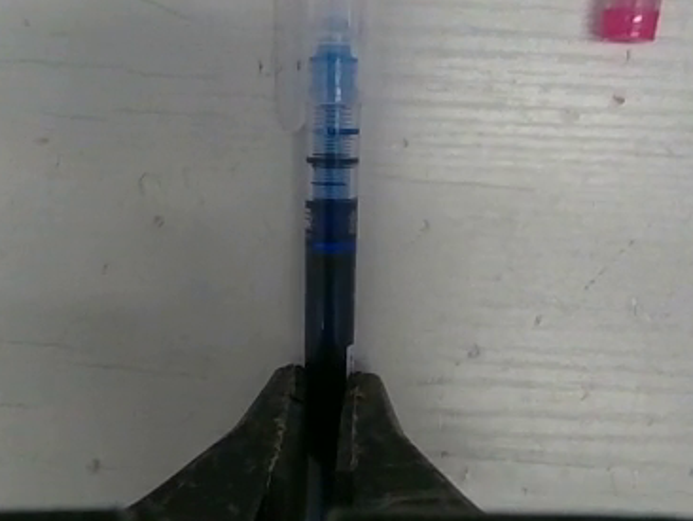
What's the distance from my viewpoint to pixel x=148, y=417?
15.0 cm

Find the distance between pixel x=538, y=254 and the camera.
14.4 cm

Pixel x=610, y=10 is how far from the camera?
13.1 cm

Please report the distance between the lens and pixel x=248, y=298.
14.6 cm

